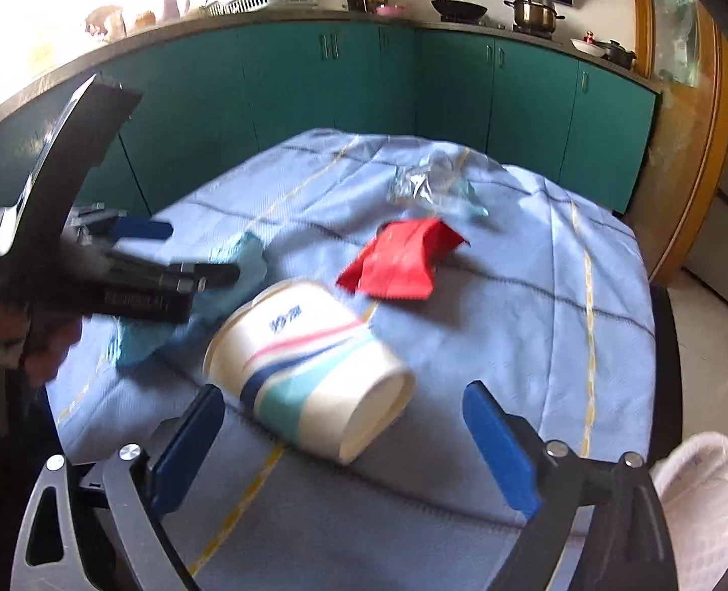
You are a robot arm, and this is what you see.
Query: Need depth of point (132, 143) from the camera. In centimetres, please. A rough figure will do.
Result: Its depth is about 48 centimetres.
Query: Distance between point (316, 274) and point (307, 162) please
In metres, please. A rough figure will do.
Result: Just about 0.23 metres.
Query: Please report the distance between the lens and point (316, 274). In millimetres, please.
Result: Roughly 234 millimetres.
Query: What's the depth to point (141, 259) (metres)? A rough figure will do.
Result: Somewhere near 0.12 metres.
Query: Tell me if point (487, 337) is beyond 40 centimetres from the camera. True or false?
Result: false
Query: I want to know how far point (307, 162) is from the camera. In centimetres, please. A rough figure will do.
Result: Somewhere near 39 centimetres.
